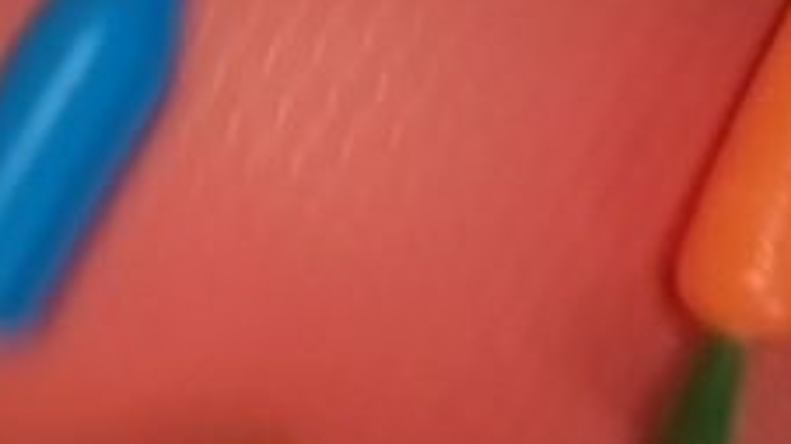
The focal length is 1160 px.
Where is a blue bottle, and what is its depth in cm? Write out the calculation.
Pixel: (68, 103)
Endpoints: (14, 46), (148, 122)
Apparent span = sqrt((148 - 14)**2 + (122 - 46)**2) = 154 px
Actual span ~ 3.1 cm
Distance from the camera = focal length * actual span / apparent span = 1160 * 3.1 / 154 = 23.4 cm
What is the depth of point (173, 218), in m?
0.260
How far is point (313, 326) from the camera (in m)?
0.261
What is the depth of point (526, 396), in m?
0.263
